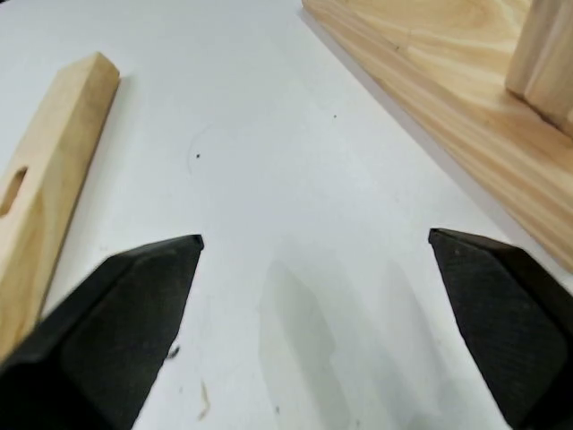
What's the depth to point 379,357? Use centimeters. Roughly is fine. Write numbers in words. eleven centimetres
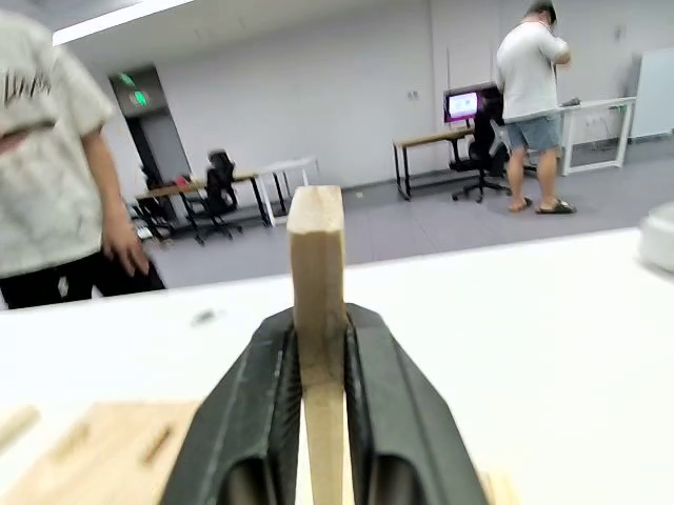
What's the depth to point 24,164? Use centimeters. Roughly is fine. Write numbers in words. seventy-two centimetres
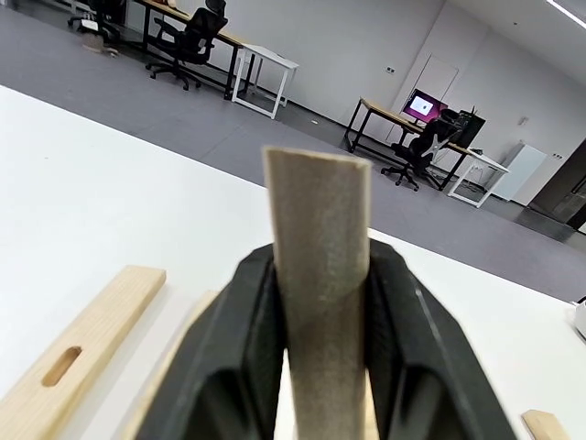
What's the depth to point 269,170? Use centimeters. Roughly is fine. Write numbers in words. six centimetres
